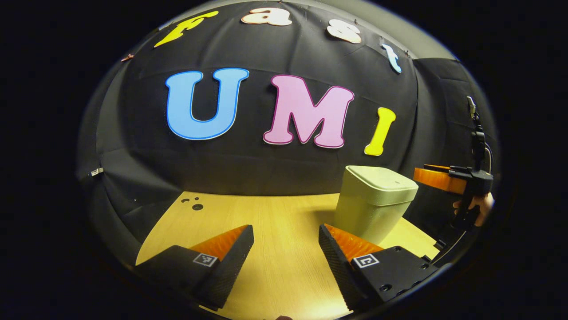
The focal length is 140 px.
Input: Based on this photo, what's the distance between the spot at pixel [341, 147] and the bin located at [375, 200] (millimetres)? Roughly is fine. Write numbers in words.
Output: Three hundred seventy-five millimetres
Input: Based on this photo, what's the distance between the spot at pixel [326, 250] and the spot at pixel [323, 211] (millimetres)? Roughly is fine. Write numbers in words.
Output: Five hundred twenty-two millimetres
Input: Based on this photo, what's the distance between the spot at pixel [299, 70] and the spot at pixel [384, 209] (millimetres)? Roughly is fine. Write numbers in words.
Output: Five hundred sixty-four millimetres
Input: Based on this photo, what's the distance between the spot at pixel [353, 195] and the spot at pixel [399, 157] (millimetres)? Roughly is fine. Write numbers in words.
Output: Six hundred fifty-one millimetres
Input: Next: the bin located at [375, 200] or the spot at pixel [323, 211], which is closer to the camera?
Output: The bin located at [375, 200]
Input: How far off is the spot at pixel [341, 147] from whoever took this picture (millimetres)? Roughly is fine. Write numbers in words.
Output: Five hundred ninety-four millimetres
Input: Give me the depth of the spot at pixel [384, 209]. Report lengths in millimetres. Roughly is fine. Write numbers in words.
Output: Two hundred sixty-eight millimetres
